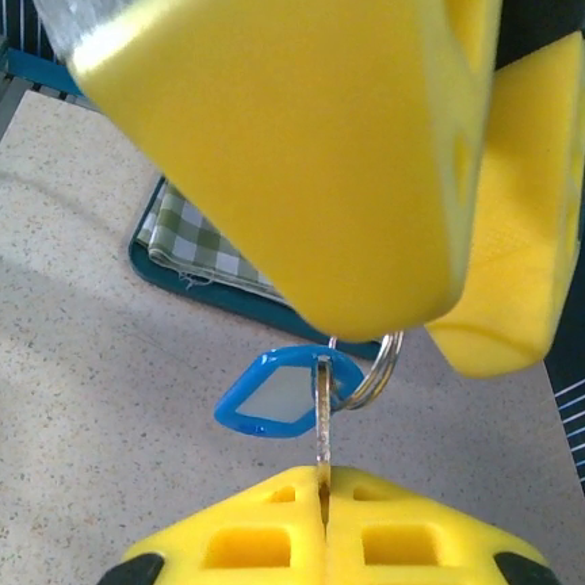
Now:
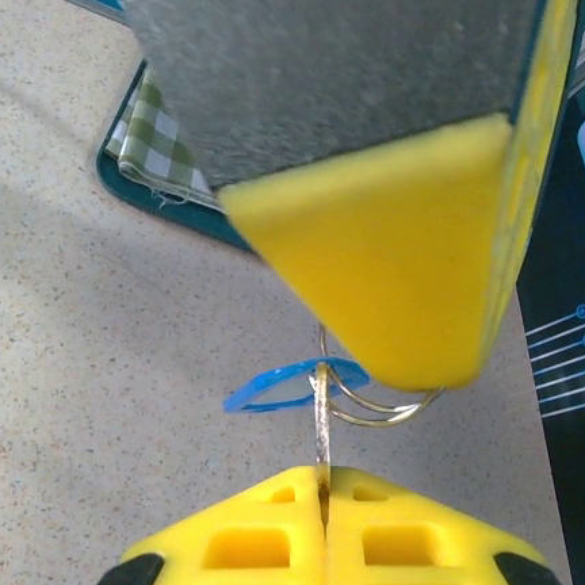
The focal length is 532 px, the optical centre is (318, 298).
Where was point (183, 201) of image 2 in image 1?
[208, 281]
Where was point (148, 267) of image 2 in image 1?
[177, 345]
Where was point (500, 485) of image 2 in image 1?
[543, 555]
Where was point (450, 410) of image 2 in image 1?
[482, 476]
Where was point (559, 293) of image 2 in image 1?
[584, 351]
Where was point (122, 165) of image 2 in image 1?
[152, 252]
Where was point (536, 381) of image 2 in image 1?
[571, 443]
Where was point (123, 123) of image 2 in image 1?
[153, 215]
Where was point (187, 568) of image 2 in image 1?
on the gripper
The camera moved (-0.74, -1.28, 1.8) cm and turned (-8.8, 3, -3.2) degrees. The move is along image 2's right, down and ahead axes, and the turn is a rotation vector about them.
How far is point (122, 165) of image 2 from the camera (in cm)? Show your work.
In image 1: (152, 252)
Lens distortion: small
Without the rotation = (152, 252) rotated by (8.8, -3, 3.2) degrees = (121, 156)
Parallax in y = 156 − 165 = -9 px, too small to triangulate
Depth by eye ≈ 48.7 cm
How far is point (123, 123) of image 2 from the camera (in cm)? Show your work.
In image 1: (153, 215)
Lens distortion: small
Without the rotation = (153, 215) rotated by (8.8, -3, 3.2) degrees = (122, 116)
Parallax in y = 116 − 123 = -7 px, too small to triangulate
Depth by eye ≈ 50.9 cm
